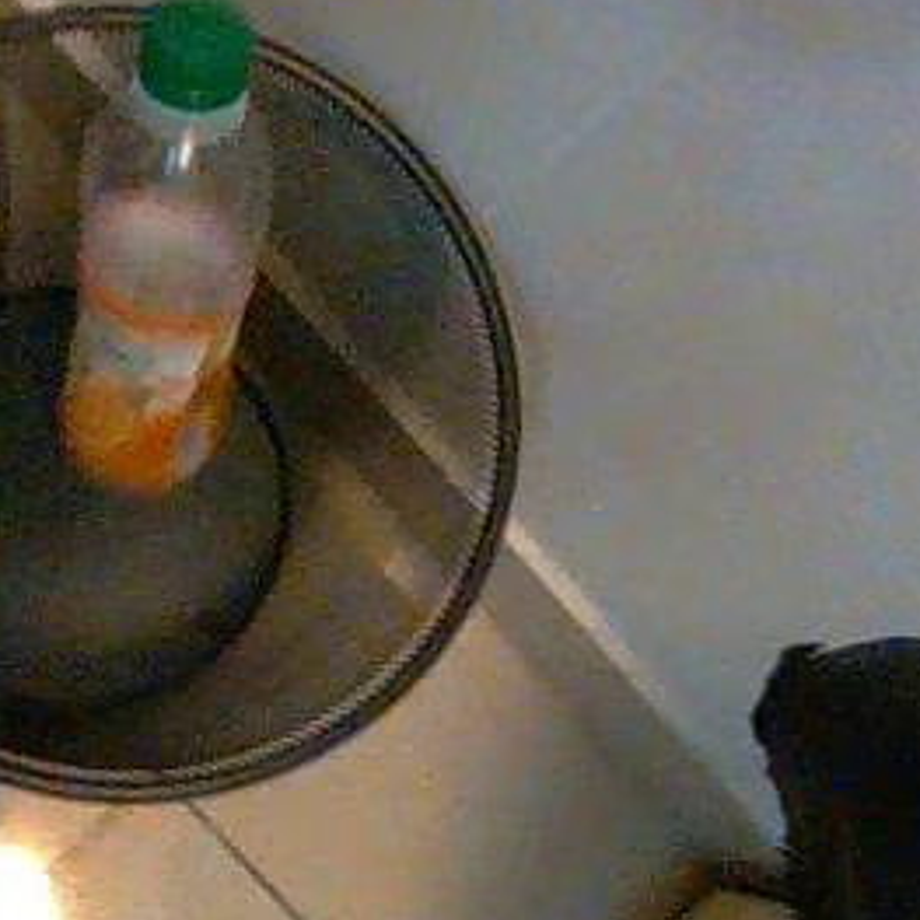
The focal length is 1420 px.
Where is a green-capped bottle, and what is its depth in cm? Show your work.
Location: (155, 260)
Edges: (78, 237), (260, 251)
Size in the image = sqrt((260 - 78)^2 + (251 - 237)^2) = 183 px
Physical size ≈ 5.8 cm
Distance = focal length * physical size / size in the image = 1420 * 5.8 / 183 = 45.0 cm
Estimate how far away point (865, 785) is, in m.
0.086
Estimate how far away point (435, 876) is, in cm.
68.5
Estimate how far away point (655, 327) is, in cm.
42.5
